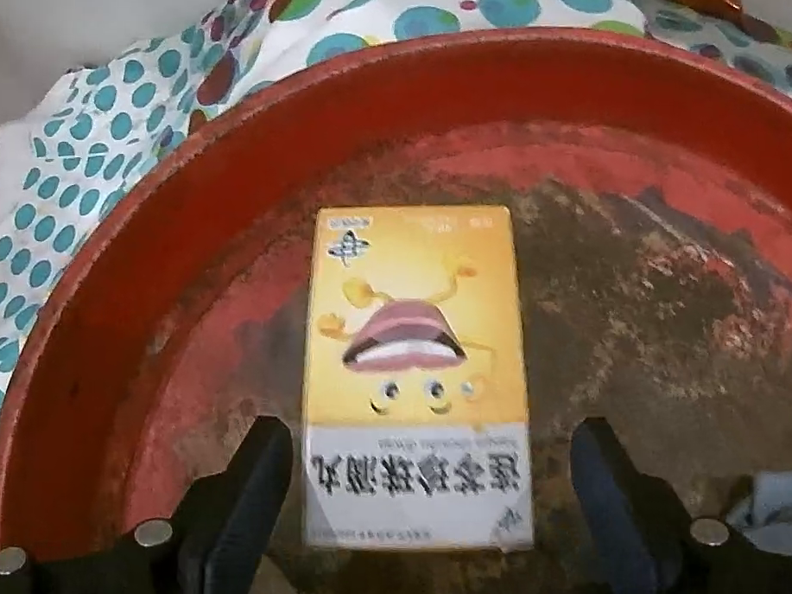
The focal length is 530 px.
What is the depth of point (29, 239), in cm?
34.4
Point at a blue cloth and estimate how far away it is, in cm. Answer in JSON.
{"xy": [791, 512], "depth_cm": 10.4}
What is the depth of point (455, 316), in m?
0.124
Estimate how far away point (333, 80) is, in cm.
15.2
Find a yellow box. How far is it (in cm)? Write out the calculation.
Position in the image: (417, 437)
Edge pixels: (305, 380), (524, 376)
Size in the image = sqrt((524 - 305)**2 + (380 - 376)**2) = 219 px
Physical size ~ 5.0 cm
Depth = focal length * physical size / size in the image = 530 * 5.0 / 219 = 12.1 cm
